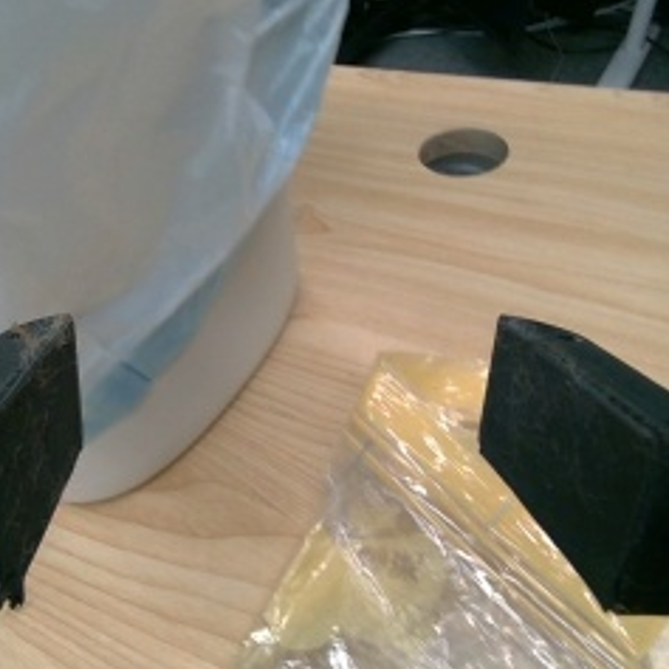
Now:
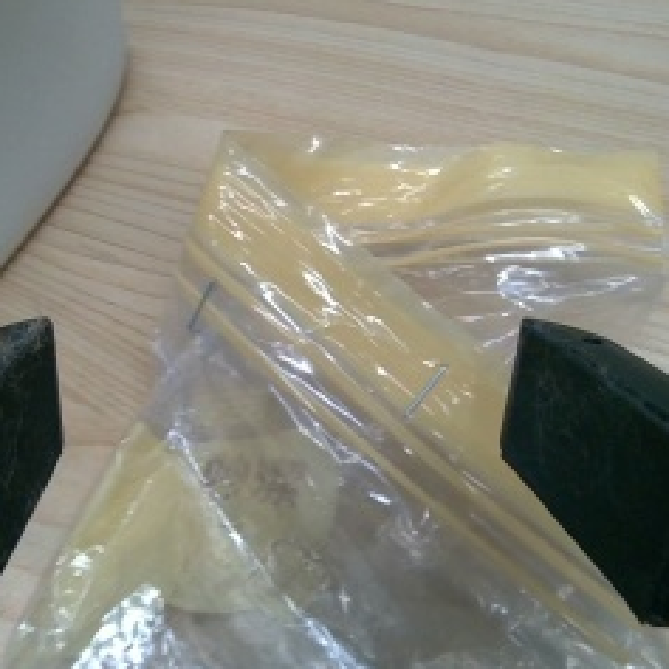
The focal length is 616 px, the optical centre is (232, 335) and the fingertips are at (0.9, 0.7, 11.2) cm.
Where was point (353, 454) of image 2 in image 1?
[455, 549]
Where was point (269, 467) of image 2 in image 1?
[401, 555]
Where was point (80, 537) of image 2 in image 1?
[283, 590]
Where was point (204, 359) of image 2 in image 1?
[359, 486]
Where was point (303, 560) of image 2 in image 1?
[423, 616]
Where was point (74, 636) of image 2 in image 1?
[279, 650]
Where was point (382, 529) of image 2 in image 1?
[472, 598]
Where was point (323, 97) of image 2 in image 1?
[429, 316]
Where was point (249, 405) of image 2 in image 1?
[389, 516]
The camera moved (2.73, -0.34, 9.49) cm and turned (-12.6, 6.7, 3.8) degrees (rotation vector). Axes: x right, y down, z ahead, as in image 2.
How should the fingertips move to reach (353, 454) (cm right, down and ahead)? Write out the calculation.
In image 1: (455, 549)
Lens distortion: small
Corrected for the turn = (455, 549) rotated by (12.6, -6.7, -3.8) degrees = (376, 390)
Shift in y = 390 − 454 = -64 px
Pixels from centre = 390 − 335 = 55 px
Depth = (focal length × move down − pixels from centre × move ahead) / shift = (616 × (-0.34) − 55 × 9.49) / (-64) = (-209.44 − 521.95) / (-64) = -731.39 / (-64) = 11.4 cm
Right of the camera = (x − centre x) × depth / focal length = (353 − 232) × 11.4 / 616 = 2.2 cm
Down from the camera = (y − centre y) × depth / focal length = (454 − 335) × 11.4 / 616 = 2.2 cm
Offset = (right, down, depth) − fingertips = (2.2, 2.2, 11.4) − (0.9, 0.7, 11.2) = (1.3, 1.5, 0.2) cm
If I closed now, would that point be between the fingertips? maybe
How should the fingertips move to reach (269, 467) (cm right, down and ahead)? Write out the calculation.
In image 1: (401, 555)
Lens distortion: small
Corrected for the turn = (401, 555) rotated by (12.6, -6.7, -3.8) degrees = (328, 399)
Shift in y = 399 − 467 = -68 px
Pixels from centre = 399 − 335 = 64 px
Depth = (focal length × move down − pixels from centre × move ahead) / shift = (616 × (-0.34) − 64 × 9.49) / (-68) = (-209.44 − 607.36) / (-68) = -816.8 / (-68) = 12.0 cm
Right of the camera = (x − centre x) × depth / focal length = (269 − 232) × 12.0 / 616 = 0.7 cm
Down from the camera = (y − centre y) × depth / focal length = (467 − 335) × 12.0 / 616 = 2.6 cm
Offset = (right, down, depth) − fingertips = (0.7, 2.6, 12.0) − (0.9, 0.7, 11.2) = (-0.2, 1.9, 0.8) cm
If I closed now, would that point be between the fingertips? no
